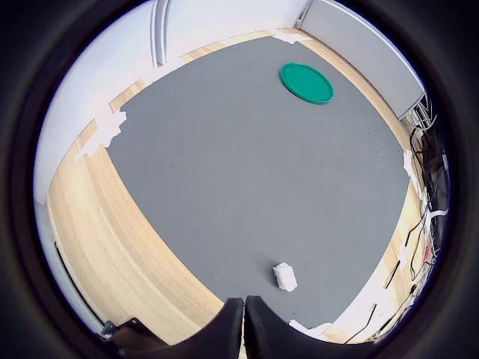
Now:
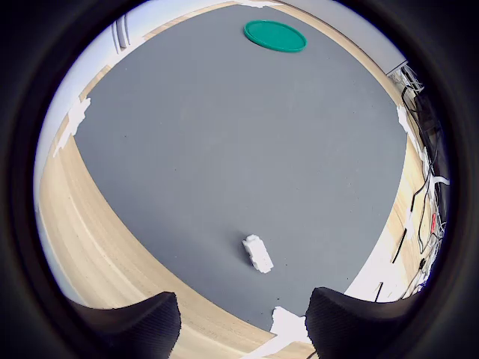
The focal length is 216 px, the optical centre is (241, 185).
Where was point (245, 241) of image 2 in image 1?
[275, 268]
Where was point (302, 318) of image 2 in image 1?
[310, 329]
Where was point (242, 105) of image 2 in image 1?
[281, 155]
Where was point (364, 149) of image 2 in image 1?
[371, 196]
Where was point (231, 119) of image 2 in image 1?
[271, 166]
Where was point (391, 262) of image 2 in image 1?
[384, 288]
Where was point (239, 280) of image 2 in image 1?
[266, 297]
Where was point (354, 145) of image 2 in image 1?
[363, 192]
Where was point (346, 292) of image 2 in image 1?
[345, 311]
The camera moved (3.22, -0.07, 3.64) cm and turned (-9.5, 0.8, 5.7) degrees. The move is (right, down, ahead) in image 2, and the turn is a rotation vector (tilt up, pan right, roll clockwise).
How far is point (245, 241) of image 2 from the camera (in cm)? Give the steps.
Match in image 1: (275, 268)
Lens distortion: too large to triangulate
Depth ≈ 15.6 cm
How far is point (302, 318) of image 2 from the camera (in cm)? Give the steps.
Match in image 1: (310, 329)
Lens distortion: too large to triangulate
Depth ≈ 15.8 cm
